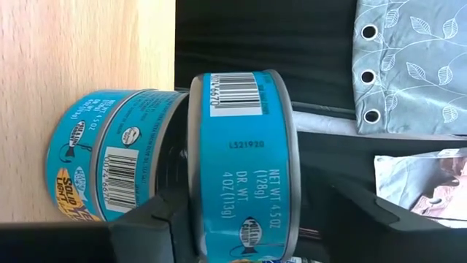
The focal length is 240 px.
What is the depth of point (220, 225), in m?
0.084
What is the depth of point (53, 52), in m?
0.110
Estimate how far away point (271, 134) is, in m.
0.085
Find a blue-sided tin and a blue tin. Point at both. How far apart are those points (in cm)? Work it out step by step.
Blue-sided tin: at (244, 163), depth ~ 8.2 cm
Blue tin: at (74, 142), depth ~ 10.7 cm
Difference in the image plane ~ 7.7 cm
Depth difference = 10.7 - 8.2 = 2.5 cm
Straight-line distance = sqrt(difference in the image plane**2 + depth difference**2) = sqrt(7.7**2 + 2.5**2) = 8.1 cm
